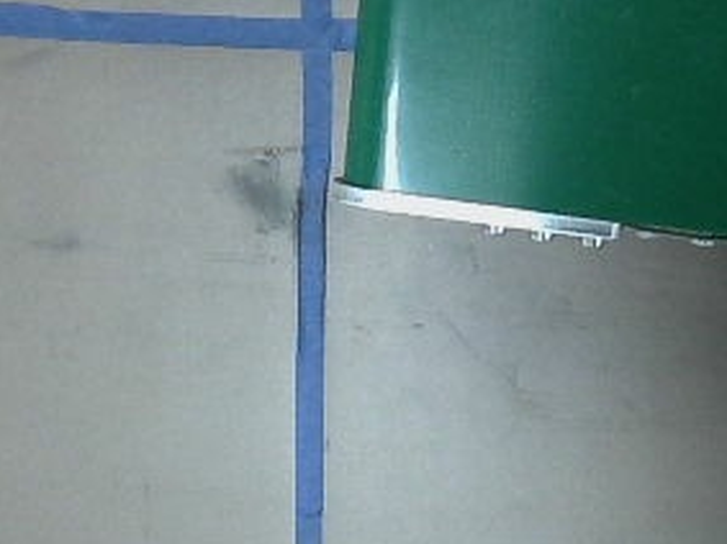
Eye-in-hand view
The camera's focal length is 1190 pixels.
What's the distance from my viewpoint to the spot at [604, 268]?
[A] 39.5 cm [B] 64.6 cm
[A]
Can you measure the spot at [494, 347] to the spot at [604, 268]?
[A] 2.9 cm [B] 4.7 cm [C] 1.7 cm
[B]
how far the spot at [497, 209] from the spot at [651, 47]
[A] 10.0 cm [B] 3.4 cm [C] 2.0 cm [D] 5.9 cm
[D]
